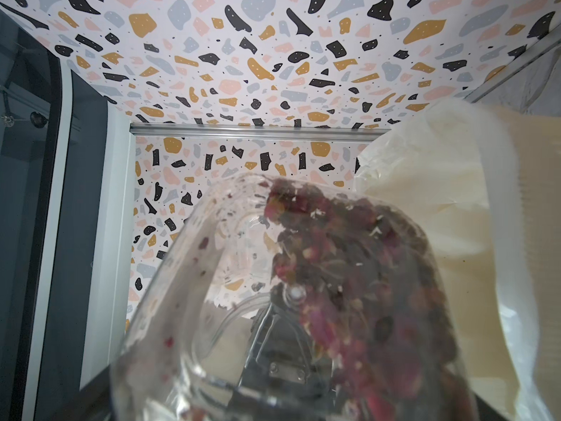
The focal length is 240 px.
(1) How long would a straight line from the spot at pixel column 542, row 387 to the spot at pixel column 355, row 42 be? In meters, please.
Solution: 0.501m
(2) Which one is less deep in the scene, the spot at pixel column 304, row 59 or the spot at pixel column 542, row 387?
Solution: The spot at pixel column 542, row 387
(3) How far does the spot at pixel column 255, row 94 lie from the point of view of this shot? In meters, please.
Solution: 0.615m
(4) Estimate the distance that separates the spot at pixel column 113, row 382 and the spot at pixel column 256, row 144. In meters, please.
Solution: 0.780m
